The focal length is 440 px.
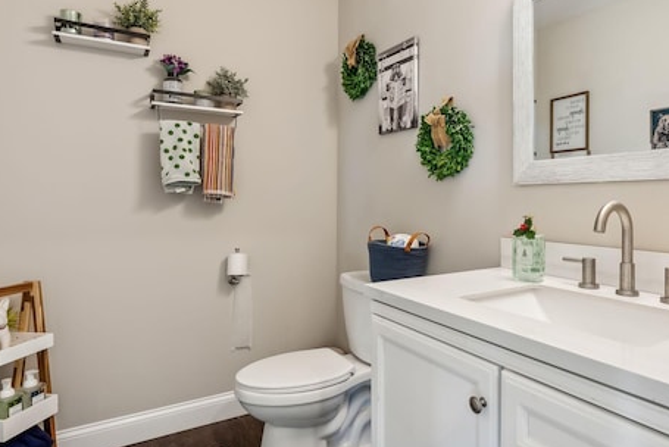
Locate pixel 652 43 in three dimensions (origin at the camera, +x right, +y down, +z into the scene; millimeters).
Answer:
(826, -468, 1032)

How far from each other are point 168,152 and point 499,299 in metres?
1.59

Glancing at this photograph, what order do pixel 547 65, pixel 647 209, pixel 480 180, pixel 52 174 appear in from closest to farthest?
pixel 647 209 → pixel 547 65 → pixel 480 180 → pixel 52 174

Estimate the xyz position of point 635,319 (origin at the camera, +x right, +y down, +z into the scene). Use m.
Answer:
(0.69, 0.22, 0.94)

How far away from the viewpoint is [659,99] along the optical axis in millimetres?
1020

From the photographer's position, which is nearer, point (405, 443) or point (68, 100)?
point (405, 443)

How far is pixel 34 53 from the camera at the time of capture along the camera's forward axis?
1965 mm

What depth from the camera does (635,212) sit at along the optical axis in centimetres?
108

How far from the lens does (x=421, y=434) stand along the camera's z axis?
1.01 meters

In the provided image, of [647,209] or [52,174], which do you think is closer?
[647,209]

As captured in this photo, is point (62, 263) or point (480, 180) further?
point (62, 263)

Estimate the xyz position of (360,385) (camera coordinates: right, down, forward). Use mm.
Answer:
(121, 688, 1891)

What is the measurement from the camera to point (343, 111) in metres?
2.54

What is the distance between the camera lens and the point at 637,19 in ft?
3.49

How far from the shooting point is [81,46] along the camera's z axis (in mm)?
2026

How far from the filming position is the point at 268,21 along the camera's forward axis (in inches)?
94.4

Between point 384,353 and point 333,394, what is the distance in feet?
2.02

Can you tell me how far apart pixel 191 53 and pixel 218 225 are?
0.87m

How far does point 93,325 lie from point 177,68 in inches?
48.5

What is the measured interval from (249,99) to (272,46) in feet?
1.10

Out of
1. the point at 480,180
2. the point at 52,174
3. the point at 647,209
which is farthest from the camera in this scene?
the point at 52,174

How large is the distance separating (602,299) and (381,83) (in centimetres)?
148

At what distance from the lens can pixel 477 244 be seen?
1606 millimetres
